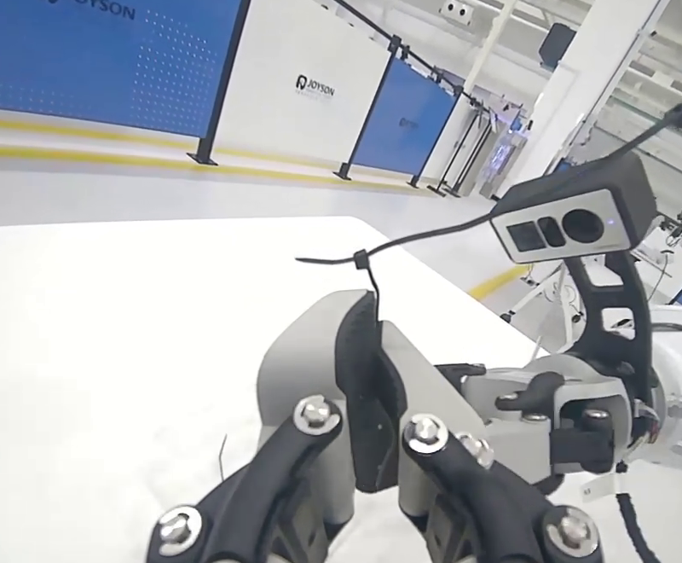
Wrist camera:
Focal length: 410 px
Input: What's the range from the camera to the spot at pixel (174, 13)? Report lengths in feet.
Output: 6.2 ft.
Input: What depth would a depth sensor at the camera report for the spot at pixel (371, 221)? Report lengths in feet.
Output: 9.7 ft.
Input: Say how far the spot at pixel (332, 376) is from the spot at pixel (347, 157). Report lengths in feet.
Output: 11.6 ft.
Input: depth of the spot at pixel (332, 376)
Report lengths in feet.
Output: 0.3 ft.
Input: Say the depth of the spot at pixel (347, 157). Report lengths in feet.
Output: 11.5 ft.
Input: what is distance of the spot at pixel (258, 38) to the camera
Report lengths in feet.
Output: 7.7 ft.
Input: i need the depth for the spot at pixel (397, 49)
Report lengths in feet.
Output: 10.6 ft.
